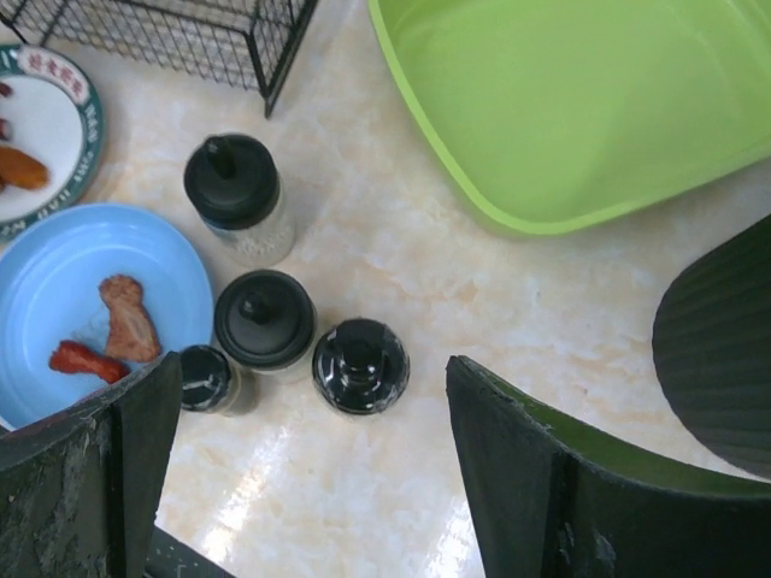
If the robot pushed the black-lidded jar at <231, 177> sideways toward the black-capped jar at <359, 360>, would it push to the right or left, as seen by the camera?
right

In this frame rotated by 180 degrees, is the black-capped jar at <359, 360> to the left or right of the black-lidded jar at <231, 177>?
left

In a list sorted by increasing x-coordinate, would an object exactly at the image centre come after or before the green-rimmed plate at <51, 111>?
after

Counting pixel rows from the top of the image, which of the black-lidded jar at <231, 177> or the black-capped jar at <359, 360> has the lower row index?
the black-lidded jar

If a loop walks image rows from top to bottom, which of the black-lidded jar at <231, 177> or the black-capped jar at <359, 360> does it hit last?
the black-capped jar

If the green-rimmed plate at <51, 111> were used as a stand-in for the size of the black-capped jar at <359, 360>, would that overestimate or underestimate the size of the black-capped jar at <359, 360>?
overestimate

